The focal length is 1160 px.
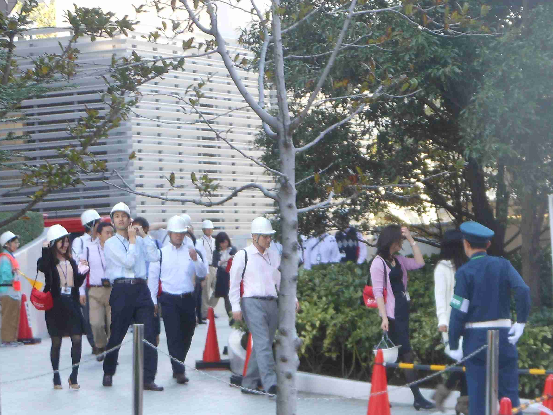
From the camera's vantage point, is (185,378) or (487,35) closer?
(487,35)

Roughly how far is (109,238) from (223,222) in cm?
1332

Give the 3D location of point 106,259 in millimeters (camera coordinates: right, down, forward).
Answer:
(-1934, 593, 13457)

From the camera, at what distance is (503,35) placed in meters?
13.1

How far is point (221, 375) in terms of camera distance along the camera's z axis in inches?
580

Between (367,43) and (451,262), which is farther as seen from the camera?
(451,262)

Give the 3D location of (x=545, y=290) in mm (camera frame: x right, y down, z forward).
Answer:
(4321, 1330, 18360)

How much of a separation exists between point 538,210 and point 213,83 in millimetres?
10499

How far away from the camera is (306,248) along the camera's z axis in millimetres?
19004

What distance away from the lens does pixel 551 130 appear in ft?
44.2

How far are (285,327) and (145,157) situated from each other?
58.7ft

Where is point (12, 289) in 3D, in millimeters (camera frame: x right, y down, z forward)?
(-3840, 1202, 17359)

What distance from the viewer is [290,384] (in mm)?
6065

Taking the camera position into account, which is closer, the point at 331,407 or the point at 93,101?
the point at 93,101

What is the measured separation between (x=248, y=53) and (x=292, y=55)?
9.52 metres

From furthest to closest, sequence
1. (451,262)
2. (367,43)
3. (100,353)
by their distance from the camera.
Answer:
(100,353)
(451,262)
(367,43)

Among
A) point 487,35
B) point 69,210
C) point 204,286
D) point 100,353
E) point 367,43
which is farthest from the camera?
point 69,210

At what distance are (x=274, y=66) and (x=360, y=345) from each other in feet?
24.4

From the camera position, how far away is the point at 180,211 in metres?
26.7

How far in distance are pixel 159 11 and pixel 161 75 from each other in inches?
25.1

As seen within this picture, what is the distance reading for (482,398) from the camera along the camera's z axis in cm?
857

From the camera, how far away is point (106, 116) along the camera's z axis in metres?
7.15

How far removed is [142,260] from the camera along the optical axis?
13.1 meters
